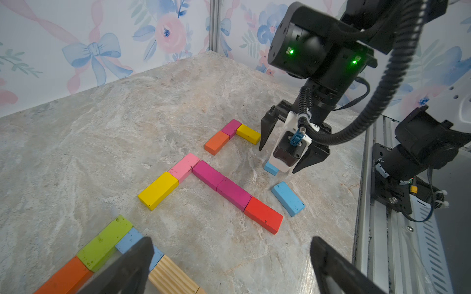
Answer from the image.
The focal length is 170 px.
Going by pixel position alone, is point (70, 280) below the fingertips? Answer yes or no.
Yes
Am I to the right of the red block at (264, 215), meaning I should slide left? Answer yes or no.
No
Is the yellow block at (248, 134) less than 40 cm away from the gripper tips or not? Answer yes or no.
Yes
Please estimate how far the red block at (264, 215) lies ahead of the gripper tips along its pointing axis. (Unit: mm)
~136 mm
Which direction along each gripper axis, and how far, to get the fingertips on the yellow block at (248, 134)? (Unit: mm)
41 mm to the right, 65 mm down, 316 mm forward
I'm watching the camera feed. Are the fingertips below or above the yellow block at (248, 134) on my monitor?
Below
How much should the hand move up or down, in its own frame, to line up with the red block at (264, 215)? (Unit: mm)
128 mm down
